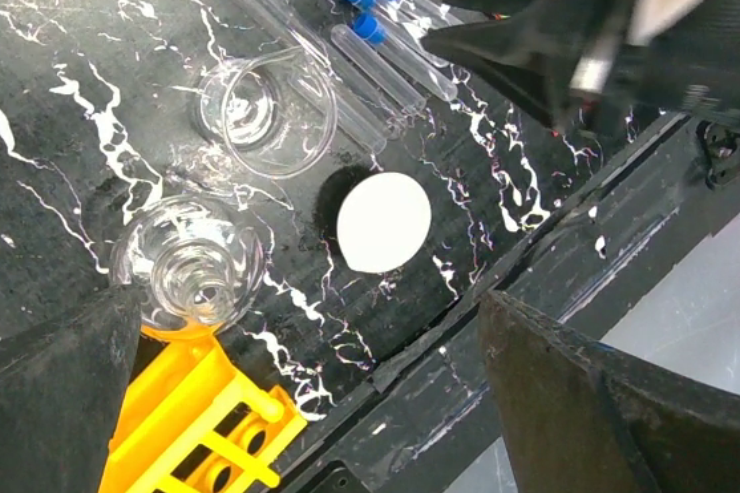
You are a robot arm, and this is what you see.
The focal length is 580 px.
Gripper fingertips — closer to the yellow rack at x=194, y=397 or the white lid at x=385, y=207?
=> yellow rack
What is the forward (approach-axis) distance from the jaw tips to the blue cap at x=366, y=28 in inches? No need to be exact. Digits only.
=> 9
